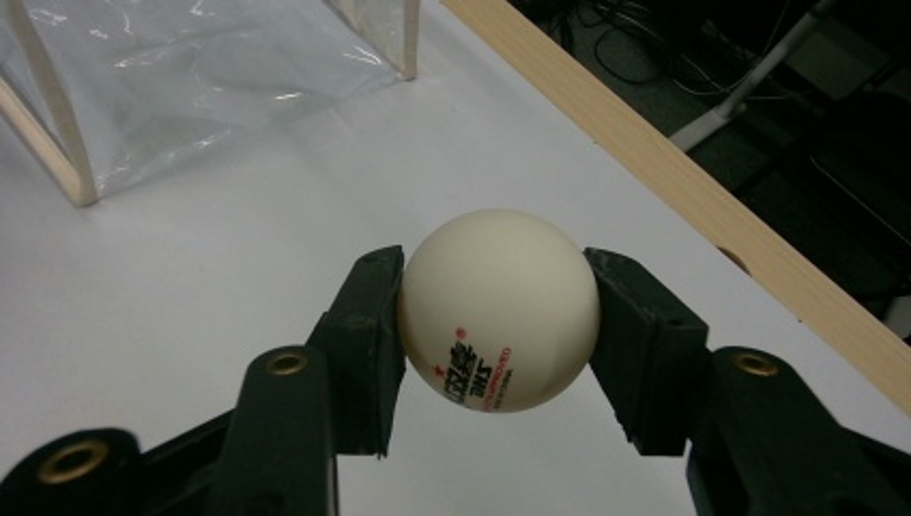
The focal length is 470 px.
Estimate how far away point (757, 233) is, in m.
0.401
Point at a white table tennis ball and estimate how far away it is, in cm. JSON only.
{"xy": [497, 295], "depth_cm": 7.5}
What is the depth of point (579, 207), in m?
0.344
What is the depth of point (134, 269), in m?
0.252
